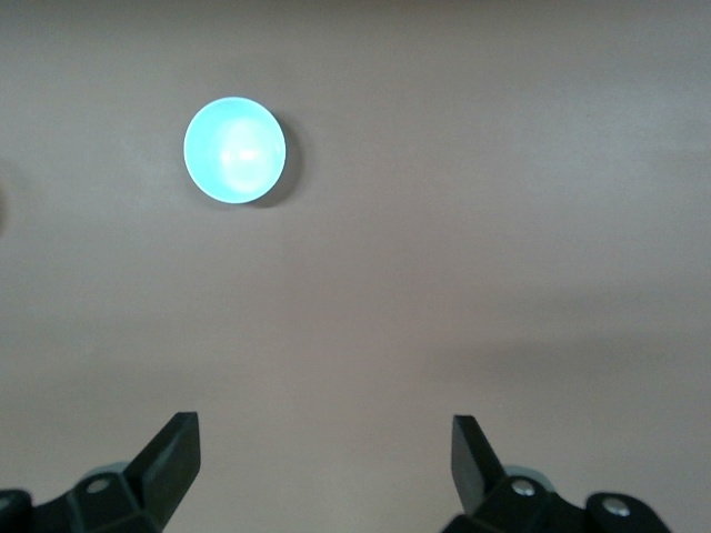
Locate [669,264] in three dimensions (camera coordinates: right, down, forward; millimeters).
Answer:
(394, -4, 539)

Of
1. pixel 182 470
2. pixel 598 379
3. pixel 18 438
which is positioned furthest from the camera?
pixel 18 438

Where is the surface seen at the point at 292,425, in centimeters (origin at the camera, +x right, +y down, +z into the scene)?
(-8.9, 21.4, 58.2)

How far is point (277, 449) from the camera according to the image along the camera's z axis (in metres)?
0.59

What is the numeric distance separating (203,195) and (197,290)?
0.12 metres

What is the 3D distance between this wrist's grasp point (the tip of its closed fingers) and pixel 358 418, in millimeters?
437

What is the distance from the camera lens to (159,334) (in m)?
0.57

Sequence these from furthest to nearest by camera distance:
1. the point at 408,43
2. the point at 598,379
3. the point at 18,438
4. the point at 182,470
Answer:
the point at 18,438, the point at 598,379, the point at 408,43, the point at 182,470

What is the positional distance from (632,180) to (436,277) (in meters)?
0.27

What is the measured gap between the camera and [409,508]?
0.59m

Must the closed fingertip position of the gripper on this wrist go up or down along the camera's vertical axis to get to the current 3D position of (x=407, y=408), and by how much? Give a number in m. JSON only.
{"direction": "down", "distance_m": 0.127}

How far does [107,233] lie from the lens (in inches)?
21.94

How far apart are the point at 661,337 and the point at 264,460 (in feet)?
1.81

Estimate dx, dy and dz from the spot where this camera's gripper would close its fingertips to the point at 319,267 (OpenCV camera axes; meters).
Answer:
(-0.039, -0.061, 0.390)

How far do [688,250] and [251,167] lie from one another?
0.56 m

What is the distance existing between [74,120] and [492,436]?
68.2cm

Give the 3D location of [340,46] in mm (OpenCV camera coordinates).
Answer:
(-22, -271, 521)

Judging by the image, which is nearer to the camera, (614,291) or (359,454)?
(614,291)

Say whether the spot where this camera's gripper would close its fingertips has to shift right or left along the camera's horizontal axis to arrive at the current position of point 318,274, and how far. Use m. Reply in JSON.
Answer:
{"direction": "left", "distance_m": 0.041}

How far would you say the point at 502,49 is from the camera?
515mm

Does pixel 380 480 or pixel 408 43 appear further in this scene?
pixel 380 480

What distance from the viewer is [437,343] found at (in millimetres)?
561

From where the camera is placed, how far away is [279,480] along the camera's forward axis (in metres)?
0.59

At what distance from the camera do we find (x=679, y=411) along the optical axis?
0.56 metres

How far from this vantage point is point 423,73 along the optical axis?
0.52 meters

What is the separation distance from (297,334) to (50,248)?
345mm

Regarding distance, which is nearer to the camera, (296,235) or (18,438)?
(296,235)
